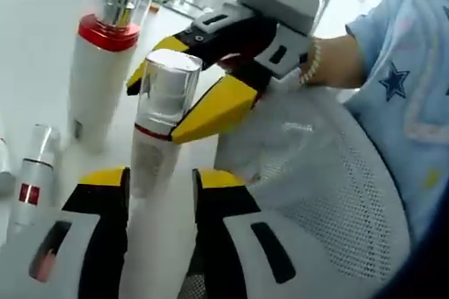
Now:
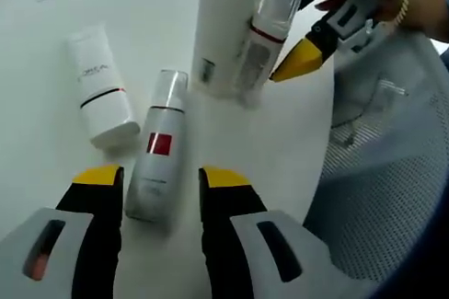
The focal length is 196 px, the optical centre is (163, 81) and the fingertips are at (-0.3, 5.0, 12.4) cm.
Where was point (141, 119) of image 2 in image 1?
[16, 169]
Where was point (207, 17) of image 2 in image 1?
[77, 83]
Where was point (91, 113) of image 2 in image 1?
out of view
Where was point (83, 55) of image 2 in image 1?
out of view
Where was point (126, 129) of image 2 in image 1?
[2, 177]
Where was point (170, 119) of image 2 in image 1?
[40, 172]
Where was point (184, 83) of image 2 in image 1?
[57, 139]
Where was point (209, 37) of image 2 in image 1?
[78, 101]
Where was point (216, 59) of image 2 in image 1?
[84, 121]
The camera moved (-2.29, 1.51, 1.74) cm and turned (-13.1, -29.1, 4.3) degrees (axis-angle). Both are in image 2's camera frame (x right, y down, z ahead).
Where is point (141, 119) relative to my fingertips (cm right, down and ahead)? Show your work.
Same point in image 1: (16, 169)
Lens distortion: too large to triangulate
Depth by eye ≈ 16.9 cm
Right of the camera = (x − centre x) × depth ÷ focal length = (141 − 163) × 16.9 ÷ 196 = -1.9 cm
Down from the camera = (y − centre y) × depth ÷ focal length = (119 − 81) × 16.9 ÷ 196 = 3.3 cm
From the fingertips = (right, down, depth) − fingertips = (-1.9, 3.3, 16.9) − (-0.3, 5.0, 12.4) = (-1.6, -1.7, 4.5) cm
Between the fingers? no
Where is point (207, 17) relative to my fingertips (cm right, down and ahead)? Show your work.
Same point in image 1: (77, 83)
Lens distortion: too large to triangulate
Depth by eye ≈ 13.2 cm
Right of the camera ≈ 3.1 cm
Down from the camera ≈ -4.6 cm
From the fingertips = (right, down, depth) − fingertips = (3.1, -4.6, 13.2) − (-0.3, 5.0, 12.4) = (3.4, -9.6, 0.8) cm
Between the fingers? no
